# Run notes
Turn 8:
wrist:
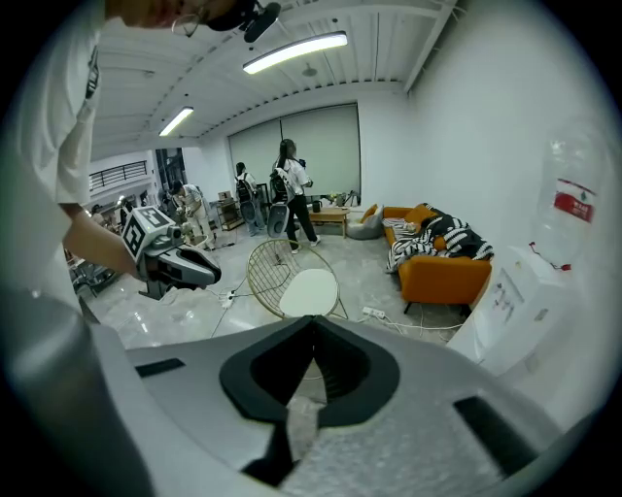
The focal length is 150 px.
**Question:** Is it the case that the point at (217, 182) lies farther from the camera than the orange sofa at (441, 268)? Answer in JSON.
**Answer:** {"result": true}

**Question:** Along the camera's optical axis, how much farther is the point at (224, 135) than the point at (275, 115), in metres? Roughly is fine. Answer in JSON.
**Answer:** {"result_m": 0.4}

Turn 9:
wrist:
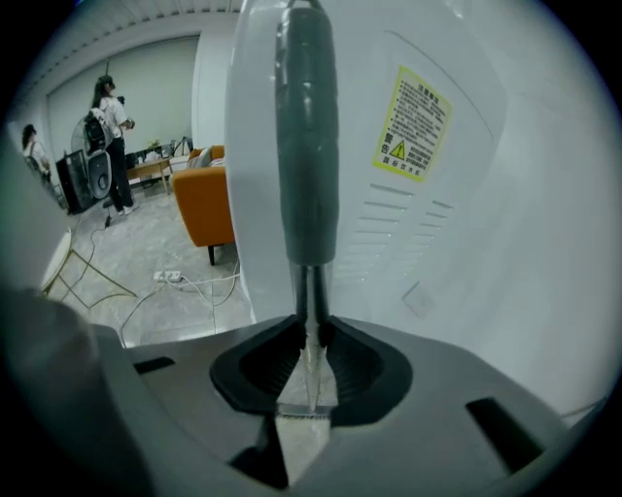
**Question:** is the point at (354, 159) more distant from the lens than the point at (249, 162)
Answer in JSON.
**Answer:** {"result": true}

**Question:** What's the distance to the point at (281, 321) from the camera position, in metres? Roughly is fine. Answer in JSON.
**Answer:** {"result_m": 0.1}

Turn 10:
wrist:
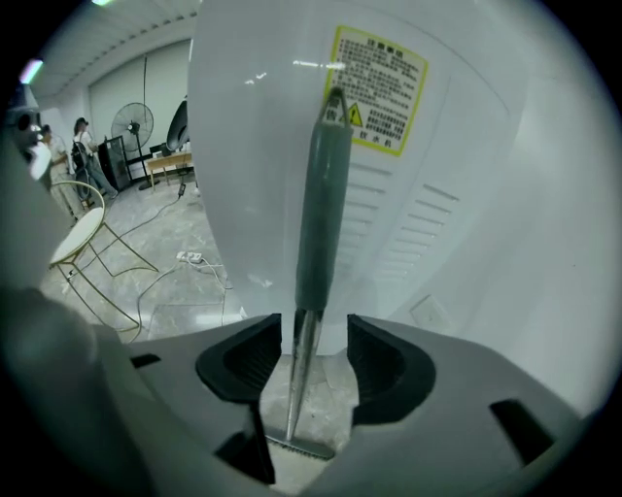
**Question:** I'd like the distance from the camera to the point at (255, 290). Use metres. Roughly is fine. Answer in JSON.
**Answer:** {"result_m": 0.2}

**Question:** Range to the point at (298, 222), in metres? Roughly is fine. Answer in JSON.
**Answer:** {"result_m": 0.1}

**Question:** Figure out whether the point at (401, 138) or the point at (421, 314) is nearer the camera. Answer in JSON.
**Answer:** {"result": "point at (401, 138)"}

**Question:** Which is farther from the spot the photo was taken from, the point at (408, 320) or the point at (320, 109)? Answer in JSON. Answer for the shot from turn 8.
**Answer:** {"result": "point at (320, 109)"}

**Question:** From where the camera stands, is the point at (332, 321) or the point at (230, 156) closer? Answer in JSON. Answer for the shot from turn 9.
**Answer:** {"result": "point at (230, 156)"}

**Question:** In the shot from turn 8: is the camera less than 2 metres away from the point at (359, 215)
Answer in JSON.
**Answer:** {"result": false}

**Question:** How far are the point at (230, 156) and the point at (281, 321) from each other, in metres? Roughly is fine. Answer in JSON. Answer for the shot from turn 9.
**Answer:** {"result_m": 0.1}

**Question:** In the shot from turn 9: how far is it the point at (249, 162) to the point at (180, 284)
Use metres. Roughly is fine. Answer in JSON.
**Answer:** {"result_m": 0.9}

